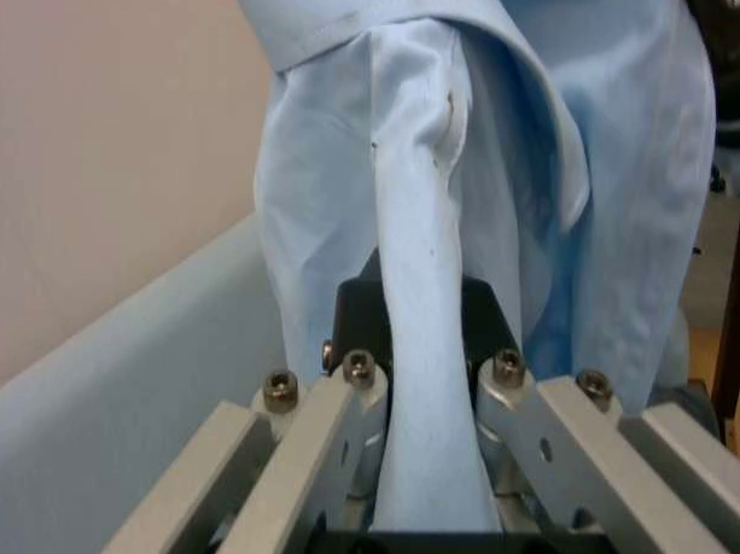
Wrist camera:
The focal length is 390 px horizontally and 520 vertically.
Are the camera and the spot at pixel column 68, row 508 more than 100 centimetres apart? no
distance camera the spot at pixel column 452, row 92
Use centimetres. Roughly 12.8 centimetres from the viewpoint.
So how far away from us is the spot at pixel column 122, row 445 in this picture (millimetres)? I'd say 524 millimetres.
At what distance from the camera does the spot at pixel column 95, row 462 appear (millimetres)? I'd estimate 500 millimetres.
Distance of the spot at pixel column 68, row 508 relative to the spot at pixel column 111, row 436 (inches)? The distance is about 2.9 inches.
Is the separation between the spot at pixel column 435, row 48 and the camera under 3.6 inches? no
